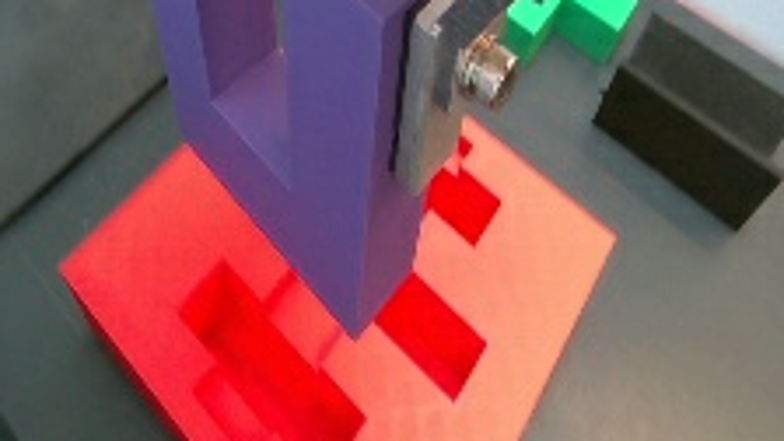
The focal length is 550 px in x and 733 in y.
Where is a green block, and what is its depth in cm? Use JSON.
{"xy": [586, 5], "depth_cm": 46.1}
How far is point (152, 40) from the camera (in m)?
0.424
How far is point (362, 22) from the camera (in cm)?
11.8
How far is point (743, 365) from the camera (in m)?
0.355
